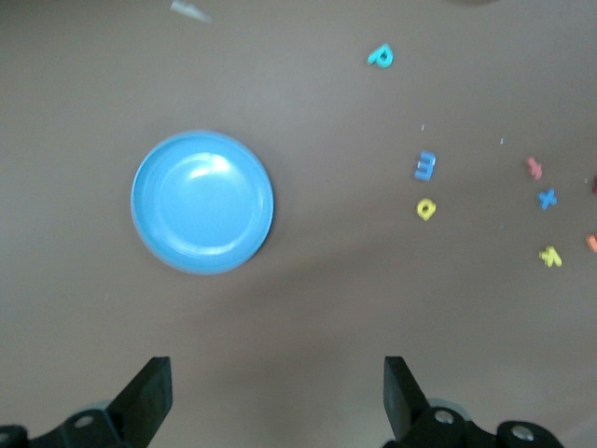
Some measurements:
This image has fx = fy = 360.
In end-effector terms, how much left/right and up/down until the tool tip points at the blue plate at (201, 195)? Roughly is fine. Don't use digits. Five inches left / three inches up.
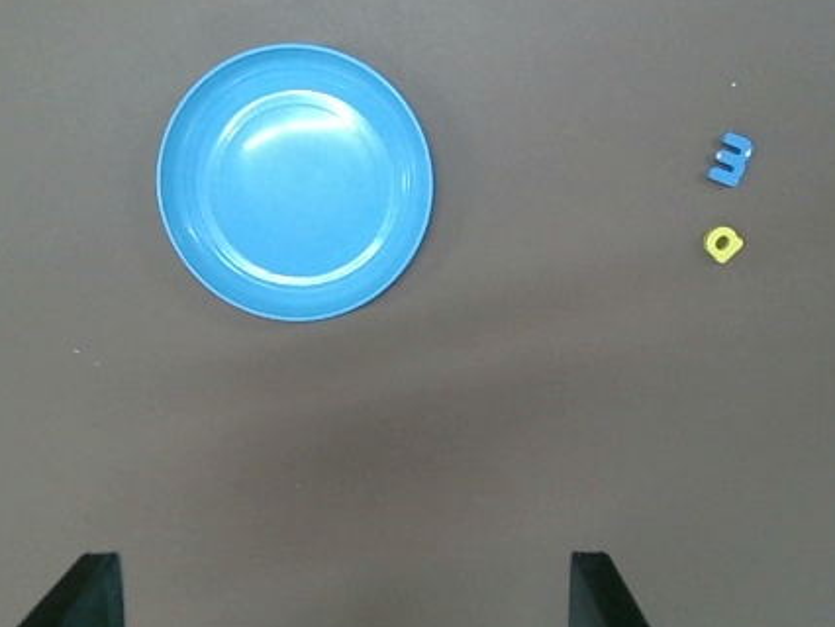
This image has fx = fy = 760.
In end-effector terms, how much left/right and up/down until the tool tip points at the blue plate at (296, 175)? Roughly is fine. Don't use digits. Three inches left / four inches up.
